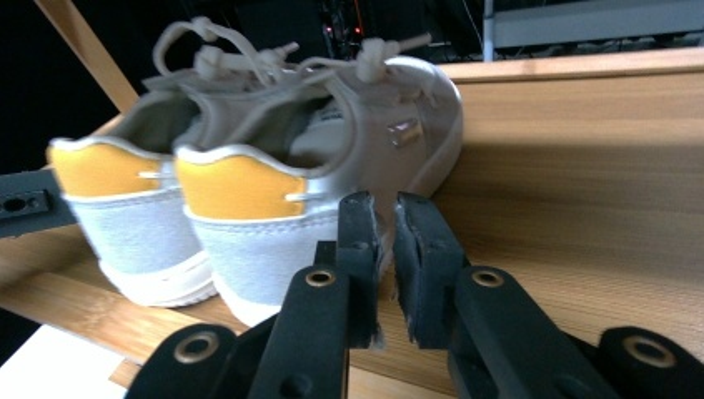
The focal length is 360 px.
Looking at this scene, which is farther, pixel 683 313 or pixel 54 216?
pixel 54 216

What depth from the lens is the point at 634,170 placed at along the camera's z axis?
0.488ft

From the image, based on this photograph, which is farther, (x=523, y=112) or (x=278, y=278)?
(x=523, y=112)

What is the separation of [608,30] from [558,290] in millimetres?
1755

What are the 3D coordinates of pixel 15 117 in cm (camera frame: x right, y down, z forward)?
(-80.4, -19.7, 85.7)

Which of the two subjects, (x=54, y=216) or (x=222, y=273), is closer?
(x=222, y=273)

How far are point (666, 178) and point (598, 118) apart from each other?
0.048 m

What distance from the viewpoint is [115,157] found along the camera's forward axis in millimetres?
114

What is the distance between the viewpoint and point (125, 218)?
12.0cm

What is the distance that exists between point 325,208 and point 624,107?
0.577ft

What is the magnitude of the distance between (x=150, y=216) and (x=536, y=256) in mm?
136

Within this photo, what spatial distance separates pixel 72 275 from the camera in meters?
0.177

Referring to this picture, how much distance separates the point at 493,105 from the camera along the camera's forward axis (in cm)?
20.7

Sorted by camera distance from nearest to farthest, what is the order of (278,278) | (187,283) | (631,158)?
1. (278,278)
2. (187,283)
3. (631,158)

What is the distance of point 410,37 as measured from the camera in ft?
5.946

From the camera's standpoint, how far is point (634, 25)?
4.510 ft

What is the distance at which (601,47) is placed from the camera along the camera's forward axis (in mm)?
1752

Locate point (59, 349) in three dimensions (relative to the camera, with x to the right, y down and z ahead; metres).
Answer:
(-0.318, 0.163, 0.388)

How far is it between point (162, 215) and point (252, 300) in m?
0.049

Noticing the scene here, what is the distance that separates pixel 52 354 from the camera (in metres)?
0.386

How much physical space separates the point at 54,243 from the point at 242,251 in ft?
0.552

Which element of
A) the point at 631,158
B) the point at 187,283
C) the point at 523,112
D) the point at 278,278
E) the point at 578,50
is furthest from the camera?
the point at 578,50

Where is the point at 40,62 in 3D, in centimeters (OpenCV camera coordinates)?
(-76.7, -33.9, 88.2)
